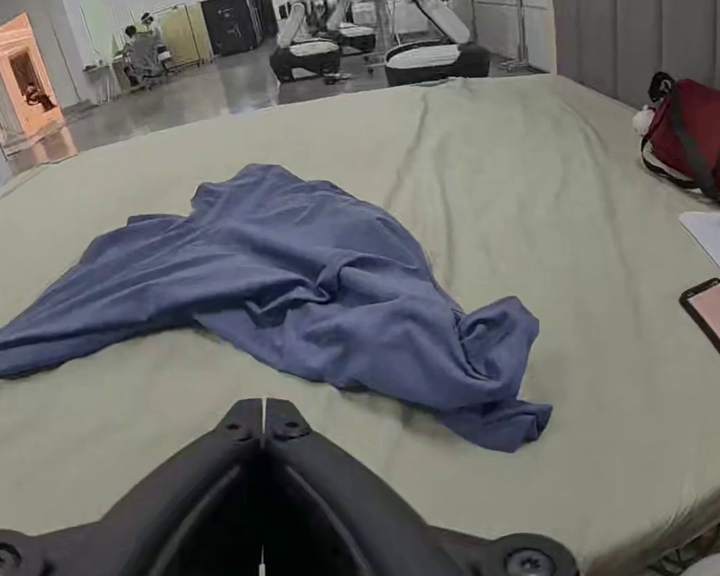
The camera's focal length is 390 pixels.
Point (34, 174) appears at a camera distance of 97.2cm.
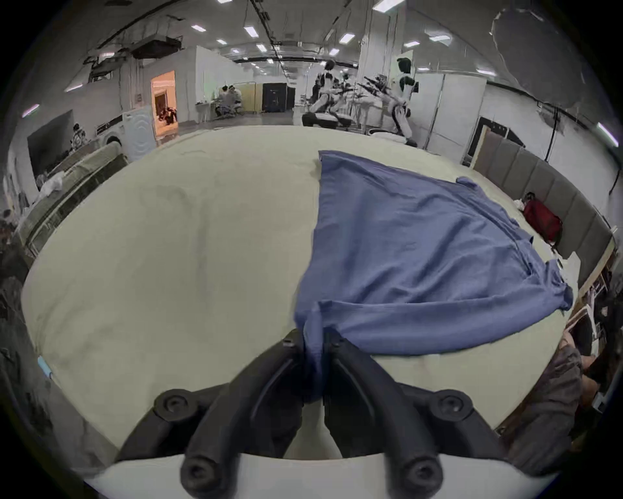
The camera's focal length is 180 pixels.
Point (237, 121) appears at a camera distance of 425.1cm.
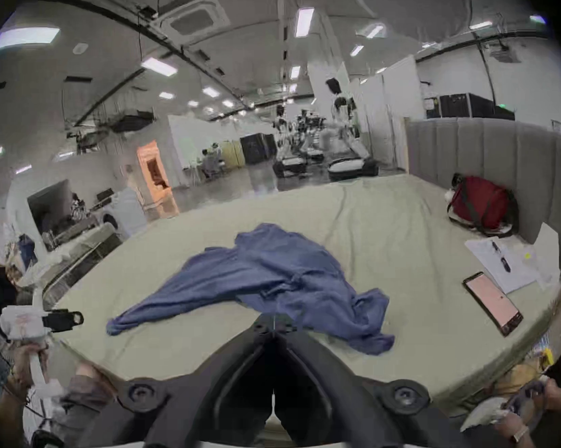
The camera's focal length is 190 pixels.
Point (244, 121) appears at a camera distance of 747.9cm.
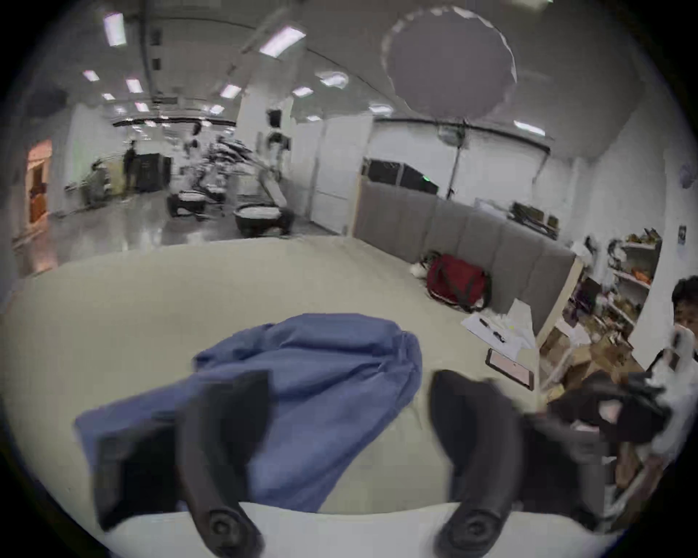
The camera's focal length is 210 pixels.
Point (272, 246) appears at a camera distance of 83.3cm.
